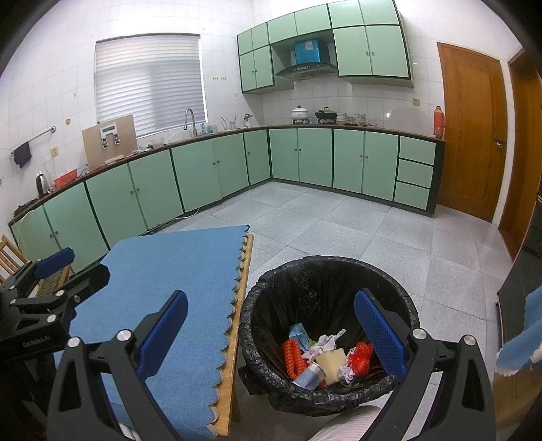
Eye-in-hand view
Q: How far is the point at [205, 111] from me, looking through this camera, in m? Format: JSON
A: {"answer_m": 2.333}
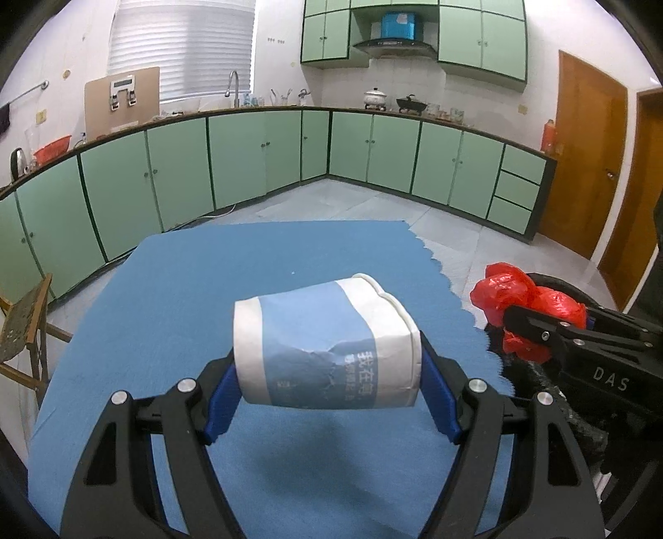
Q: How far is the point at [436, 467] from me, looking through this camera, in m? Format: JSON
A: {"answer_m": 0.149}
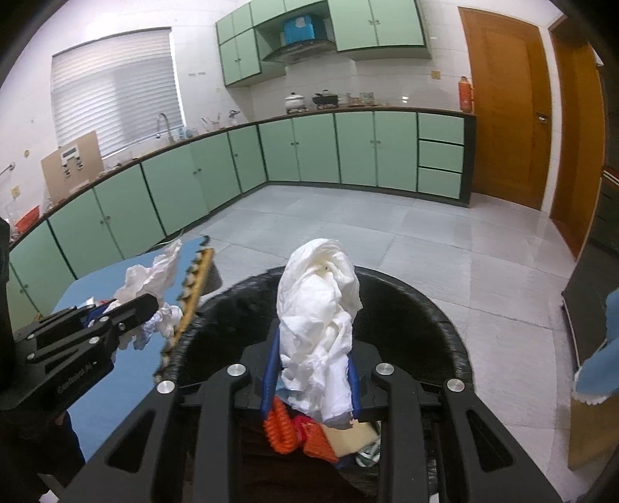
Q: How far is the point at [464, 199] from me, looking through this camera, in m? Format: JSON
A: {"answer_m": 1.591}
